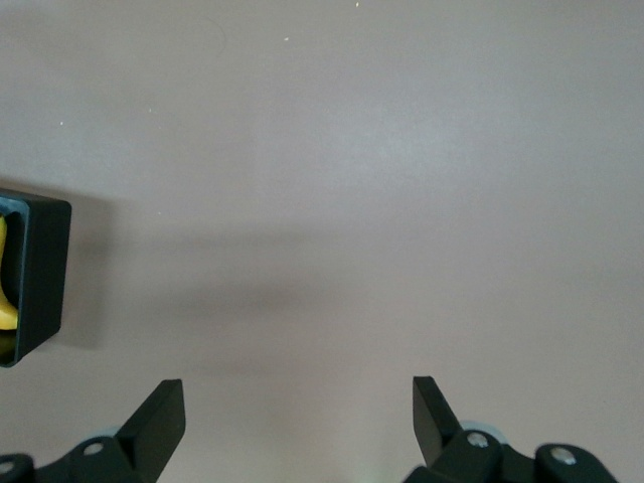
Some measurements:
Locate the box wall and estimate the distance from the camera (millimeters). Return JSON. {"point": [45, 272], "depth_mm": 569}
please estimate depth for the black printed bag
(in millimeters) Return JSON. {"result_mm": null}
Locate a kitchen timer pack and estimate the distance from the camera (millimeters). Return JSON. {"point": null, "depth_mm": null}
